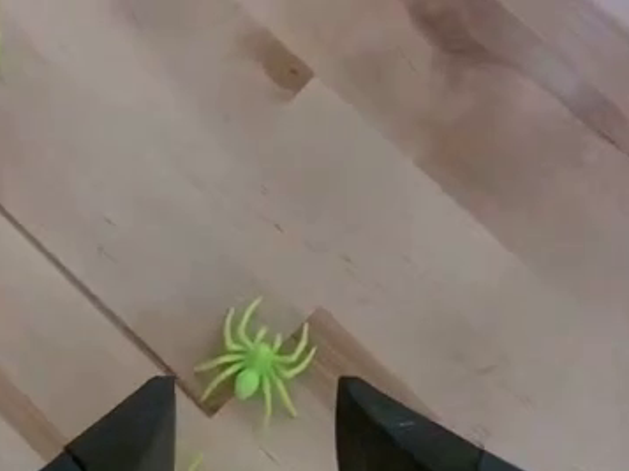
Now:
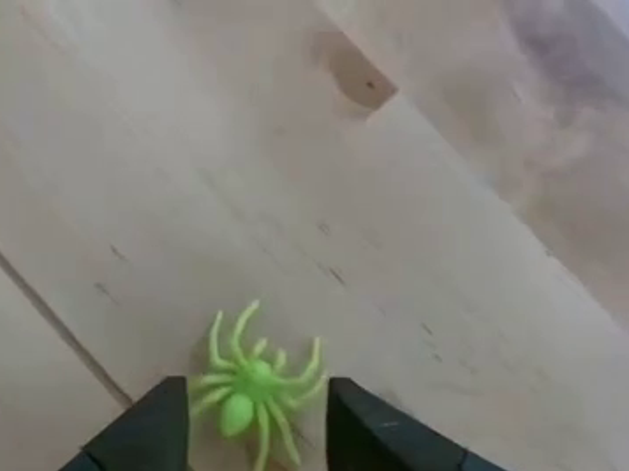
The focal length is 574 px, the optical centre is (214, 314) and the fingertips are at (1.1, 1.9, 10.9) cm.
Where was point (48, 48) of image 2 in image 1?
[46, 71]
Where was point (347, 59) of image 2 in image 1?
[274, 52]
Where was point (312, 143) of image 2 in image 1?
[251, 125]
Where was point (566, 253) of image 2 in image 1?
[460, 192]
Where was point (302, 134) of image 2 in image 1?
[242, 119]
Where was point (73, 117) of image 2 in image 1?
[70, 123]
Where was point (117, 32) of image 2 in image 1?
[96, 53]
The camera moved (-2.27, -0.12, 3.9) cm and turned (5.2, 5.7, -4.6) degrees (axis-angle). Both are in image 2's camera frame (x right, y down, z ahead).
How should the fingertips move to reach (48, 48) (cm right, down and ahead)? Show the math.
In image 1: (46, 71)
Lens distortion: small
Corrected for the turn = (46, 71) rotated by (-5.2, -5.7, 4.6) degrees = (7, 109)
Parallax in y = 109 − 48 = 61 px
Pixels from centre = 109 − 314 = -205 px
Depth = (focal length × move down − pixels from centre × move ahead) ÷ parallax = (574 × (-0.12) − (-205) × 3.9) ÷ 61 = (-68.88 − (-799.5)) ÷ 61 = 730.62 ÷ 61 = 12.0 cm
Right of the camera = (x − centre x) × depth ÷ focal length = (48 − 214) × 12.0 ÷ 574 = -3.5 cm
Down from the camera = (y − centre y) × depth ÷ focal length = (48 − 314) × 12.0 ÷ 574 = -5.6 cm
Offset = (right, down, depth) − fingertips = (-3.5, -5.6, 12.0) − (1.1, 1.9, 10.9) = (-4.6, -7.5, 1.1) cm
Between the fingers? no
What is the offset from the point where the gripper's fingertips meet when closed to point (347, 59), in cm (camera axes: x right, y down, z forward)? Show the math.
In image 1: (274, 52)
Lens distortion: small
Corrected for the turn = (274, 52) rotated by (-5.2, -5.7, 4.6) degrees = (233, 117)
Parallax in x = 233 − 347 = -114 px
Pixels from centre = 233 − 214 = 19 px
Depth = (focal length × move right − pixels from centre × move ahead) ÷ parallax = (574 × (-2.27) − 19 × 3.9) ÷ (-114) = (-1302.98 − 74.1) ÷ (-114) = -1377.08 ÷ (-114) = 12.1 cm
Right of the camera = (x − centre x) × depth ÷ focal length = (347 − 214) × 12.1 ÷ 574 = 2.8 cm
Down from the camera = (y − centre y) × depth ÷ focal length = (59 − 314) × 12.1 ÷ 574 = -5.4 cm
Offset = (right, down, depth) − fingertips = (2.8, -5.4, 12.1) − (1.1, 1.9, 10.9) = (1.7, -7.3, 1.2) cm
Between the fingers? no
